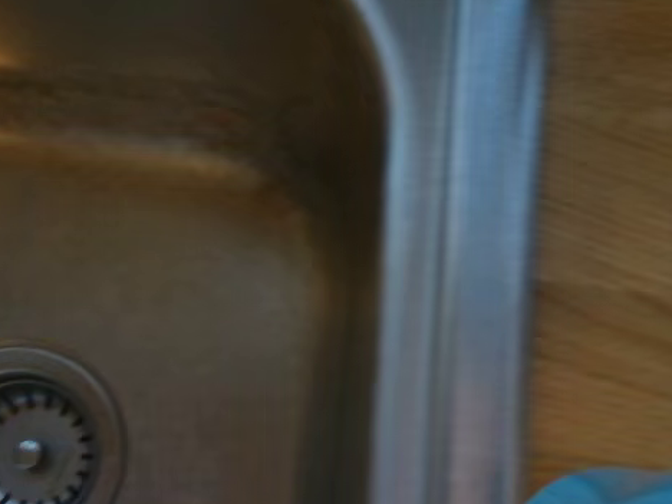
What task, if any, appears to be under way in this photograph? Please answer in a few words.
No clear task is visible

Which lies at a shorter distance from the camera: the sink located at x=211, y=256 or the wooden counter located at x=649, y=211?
The wooden counter

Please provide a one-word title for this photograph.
Sink

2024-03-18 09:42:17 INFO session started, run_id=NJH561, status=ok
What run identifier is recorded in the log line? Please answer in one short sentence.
The recorded run identifier is NJH561.

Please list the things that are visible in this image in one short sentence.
The image shows a metal sink with a drain strainer, a wooden surface, and part of a blue object at the bottom edge.

